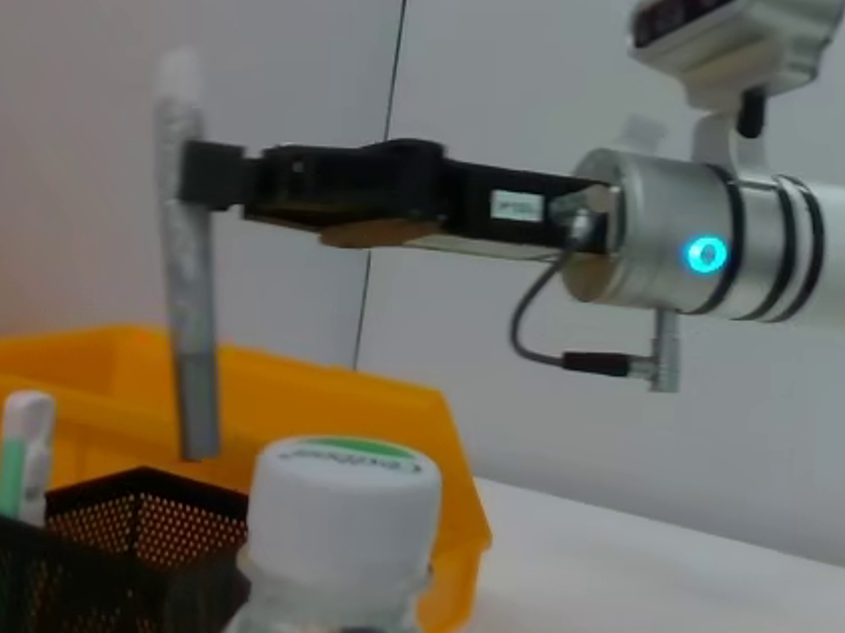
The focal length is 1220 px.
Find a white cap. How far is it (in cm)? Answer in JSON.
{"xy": [343, 513], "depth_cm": 19.5}
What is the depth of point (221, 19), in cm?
71.3
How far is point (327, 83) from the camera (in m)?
0.84
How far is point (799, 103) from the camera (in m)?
0.83
